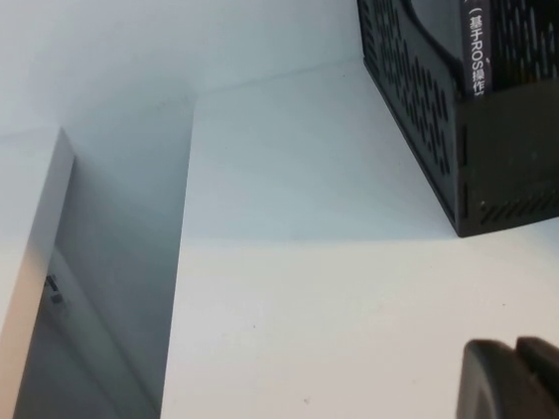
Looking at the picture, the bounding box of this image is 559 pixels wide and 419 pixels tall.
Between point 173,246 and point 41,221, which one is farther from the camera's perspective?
point 173,246

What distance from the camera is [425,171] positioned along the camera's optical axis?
1.406 feet

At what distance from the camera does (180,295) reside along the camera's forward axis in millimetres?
385

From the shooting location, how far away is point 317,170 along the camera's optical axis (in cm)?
46.1

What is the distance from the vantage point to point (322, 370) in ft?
1.043

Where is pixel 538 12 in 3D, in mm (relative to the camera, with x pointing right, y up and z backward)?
(178, 136, -417)

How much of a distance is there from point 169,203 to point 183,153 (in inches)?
2.62

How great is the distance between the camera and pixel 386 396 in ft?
0.980

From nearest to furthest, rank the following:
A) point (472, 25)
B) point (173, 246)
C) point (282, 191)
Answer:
point (472, 25) < point (282, 191) < point (173, 246)

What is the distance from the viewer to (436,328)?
1.065 feet

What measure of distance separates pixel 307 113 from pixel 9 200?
271 millimetres

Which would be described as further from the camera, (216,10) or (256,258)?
(216,10)

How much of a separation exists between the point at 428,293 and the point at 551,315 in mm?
64

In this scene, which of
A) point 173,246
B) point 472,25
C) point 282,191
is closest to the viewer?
point 472,25

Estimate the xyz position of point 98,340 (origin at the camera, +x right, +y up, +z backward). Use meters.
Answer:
(-0.212, -0.153, -0.695)

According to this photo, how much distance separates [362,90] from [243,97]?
4.54 inches

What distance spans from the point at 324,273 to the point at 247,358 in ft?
0.246

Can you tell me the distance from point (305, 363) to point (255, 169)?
0.650 feet

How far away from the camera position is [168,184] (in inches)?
25.59

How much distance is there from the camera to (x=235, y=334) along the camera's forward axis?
0.350 m

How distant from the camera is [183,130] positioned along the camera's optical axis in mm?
613

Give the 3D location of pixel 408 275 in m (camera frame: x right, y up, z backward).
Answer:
(0.078, -0.040, -0.359)

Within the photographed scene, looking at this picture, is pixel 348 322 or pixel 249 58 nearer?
pixel 348 322
